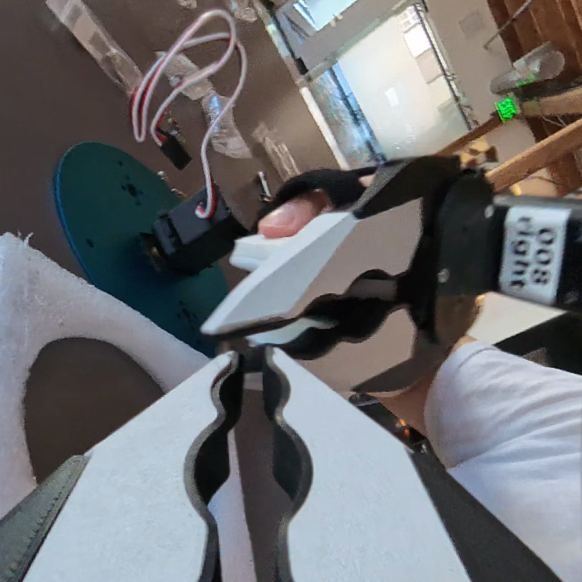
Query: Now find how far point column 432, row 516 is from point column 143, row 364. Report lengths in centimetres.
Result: about 16.1 centimeters
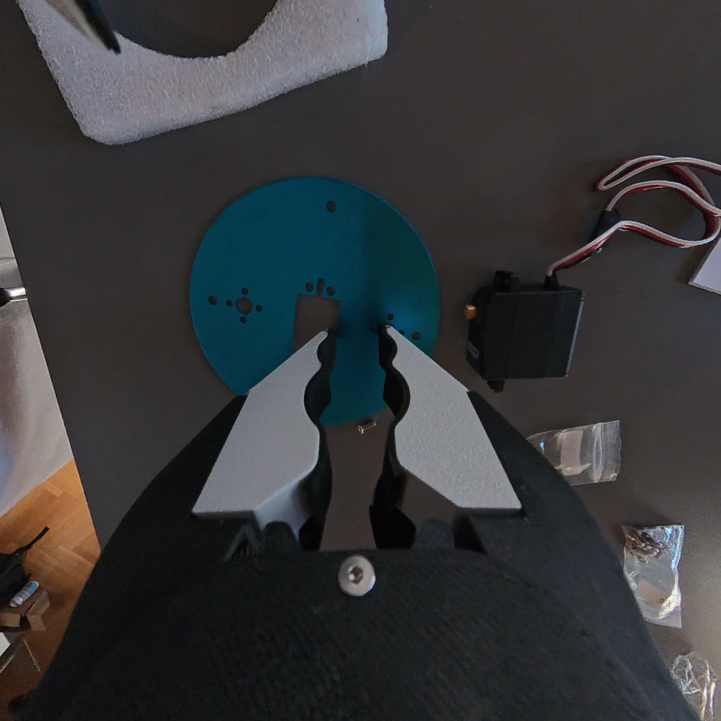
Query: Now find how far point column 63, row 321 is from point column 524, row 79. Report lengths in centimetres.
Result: about 22.9 centimeters
